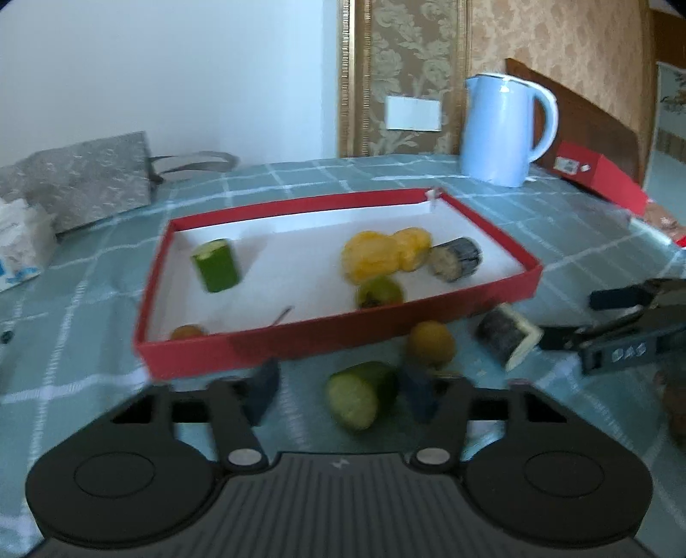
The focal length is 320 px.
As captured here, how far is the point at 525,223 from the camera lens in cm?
40.3

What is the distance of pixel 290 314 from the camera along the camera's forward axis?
0.228m

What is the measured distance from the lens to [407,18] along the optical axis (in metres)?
0.580

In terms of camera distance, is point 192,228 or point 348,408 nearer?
point 348,408

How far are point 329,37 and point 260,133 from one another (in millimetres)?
295

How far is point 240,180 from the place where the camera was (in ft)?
1.640

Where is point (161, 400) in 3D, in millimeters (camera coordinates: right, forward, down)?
(-52, 78, 33)

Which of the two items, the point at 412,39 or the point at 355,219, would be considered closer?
the point at 355,219

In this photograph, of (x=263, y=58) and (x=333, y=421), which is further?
(x=263, y=58)

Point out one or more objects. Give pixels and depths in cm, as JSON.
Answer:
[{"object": "small yellow-brown fruit", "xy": [431, 344], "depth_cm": 18.2}, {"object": "red tray", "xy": [266, 344], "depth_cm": 17.8}, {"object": "desk", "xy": [85, 369], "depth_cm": 16.9}, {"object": "dark-skinned chunk", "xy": [506, 335], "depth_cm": 17.9}]

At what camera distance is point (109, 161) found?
0.352 m

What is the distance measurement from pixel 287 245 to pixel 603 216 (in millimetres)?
634

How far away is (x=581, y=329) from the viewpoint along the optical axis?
164 mm

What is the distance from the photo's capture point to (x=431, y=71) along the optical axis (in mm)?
688

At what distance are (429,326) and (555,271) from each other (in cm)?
21.8

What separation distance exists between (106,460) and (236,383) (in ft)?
0.172

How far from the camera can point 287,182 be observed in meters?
0.493

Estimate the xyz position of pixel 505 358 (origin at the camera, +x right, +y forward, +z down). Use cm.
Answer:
(10.3, 17.9, 4.5)
